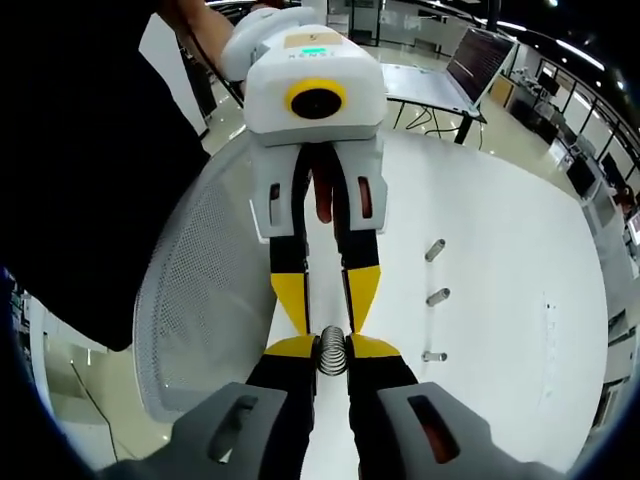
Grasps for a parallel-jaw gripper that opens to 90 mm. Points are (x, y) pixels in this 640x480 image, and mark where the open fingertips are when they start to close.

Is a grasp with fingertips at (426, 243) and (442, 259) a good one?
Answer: Yes

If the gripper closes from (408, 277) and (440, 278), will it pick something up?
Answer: No

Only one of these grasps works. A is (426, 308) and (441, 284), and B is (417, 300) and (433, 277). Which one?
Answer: A

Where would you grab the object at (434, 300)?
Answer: [[431, 288], [442, 308]]

